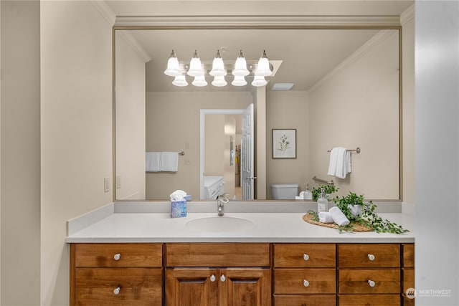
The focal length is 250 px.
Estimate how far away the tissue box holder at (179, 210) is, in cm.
178.6
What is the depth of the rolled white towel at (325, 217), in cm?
159.6
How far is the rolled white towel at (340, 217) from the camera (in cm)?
154.5
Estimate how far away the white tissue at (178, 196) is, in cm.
183.2
